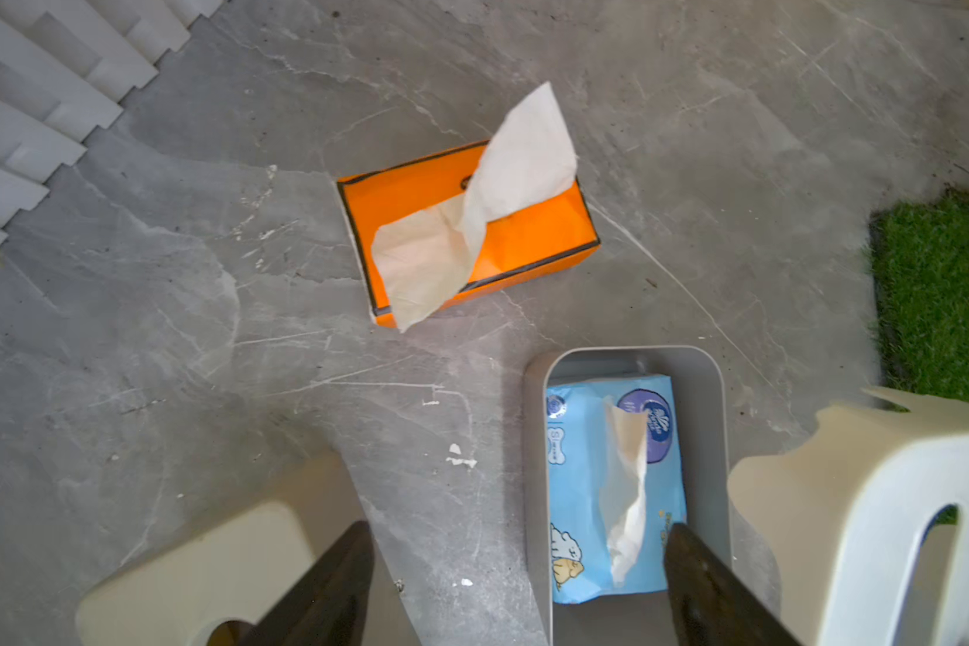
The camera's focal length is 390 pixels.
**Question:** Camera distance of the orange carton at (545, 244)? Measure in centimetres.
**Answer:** 25.0

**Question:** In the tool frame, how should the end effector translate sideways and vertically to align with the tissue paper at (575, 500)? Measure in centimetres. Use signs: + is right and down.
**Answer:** 4.1, 12.3

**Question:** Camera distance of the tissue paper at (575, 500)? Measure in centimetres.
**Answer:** 25.5

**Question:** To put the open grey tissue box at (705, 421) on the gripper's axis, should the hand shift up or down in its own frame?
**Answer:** down

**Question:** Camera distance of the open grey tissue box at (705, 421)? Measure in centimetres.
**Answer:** 26.8

